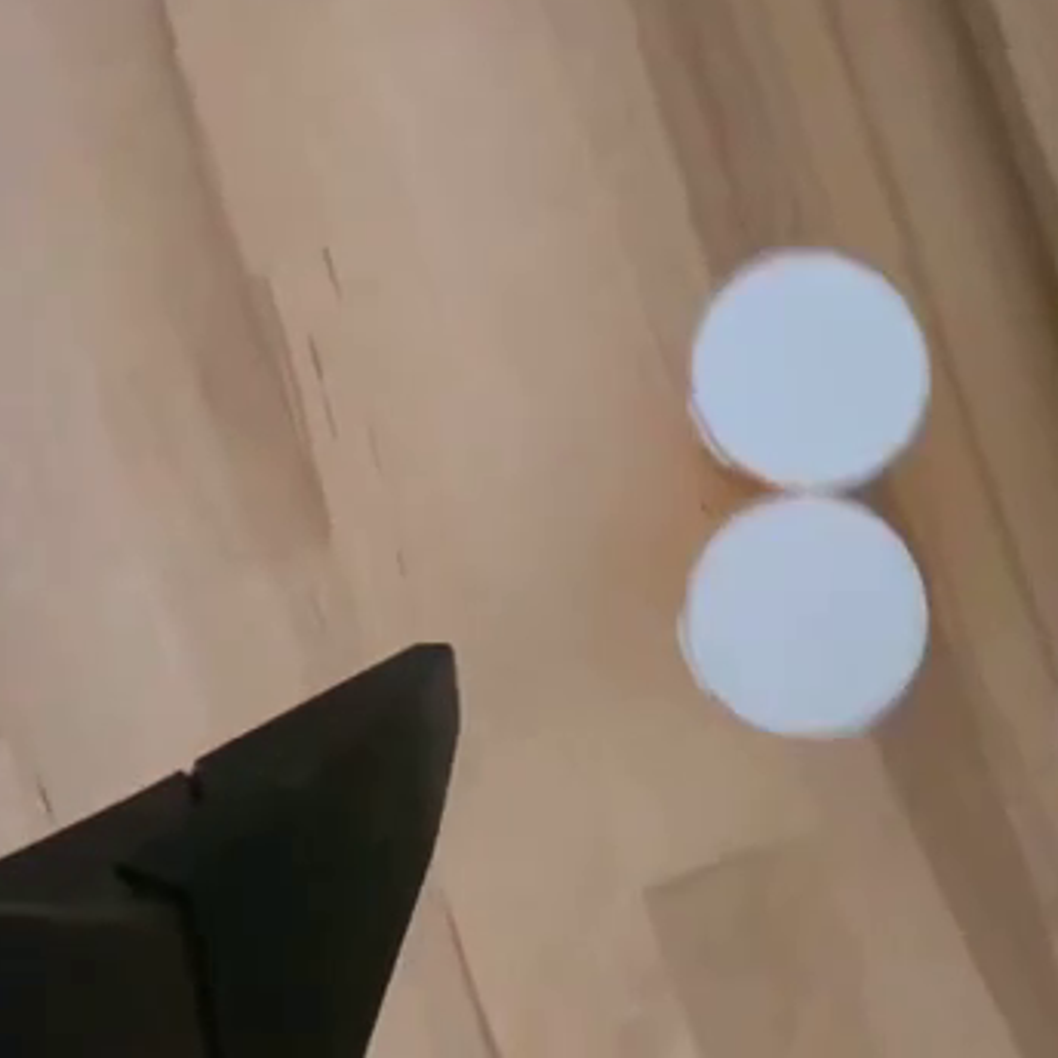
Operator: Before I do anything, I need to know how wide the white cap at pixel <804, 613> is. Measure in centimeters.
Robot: About 4.4 centimeters, judging by the image.
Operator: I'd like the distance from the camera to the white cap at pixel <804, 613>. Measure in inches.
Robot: It's about 7.2 inches away.
